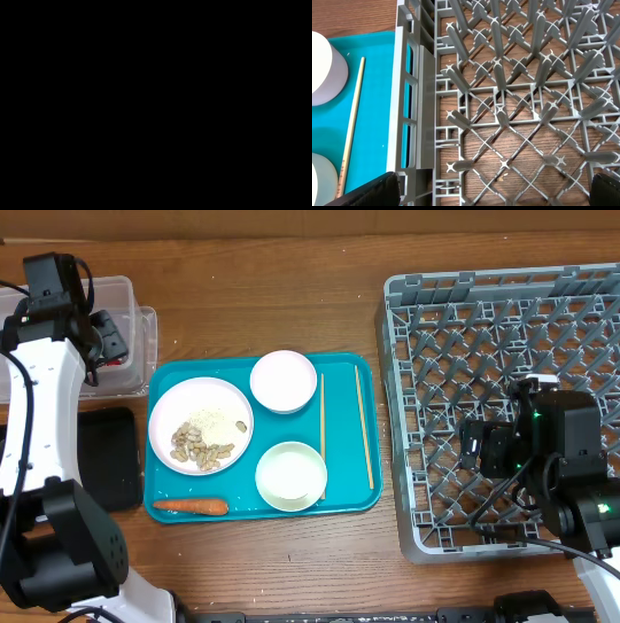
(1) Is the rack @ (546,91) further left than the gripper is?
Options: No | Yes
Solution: No
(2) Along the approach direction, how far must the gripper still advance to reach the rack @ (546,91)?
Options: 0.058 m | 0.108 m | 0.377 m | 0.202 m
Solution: 0.202 m
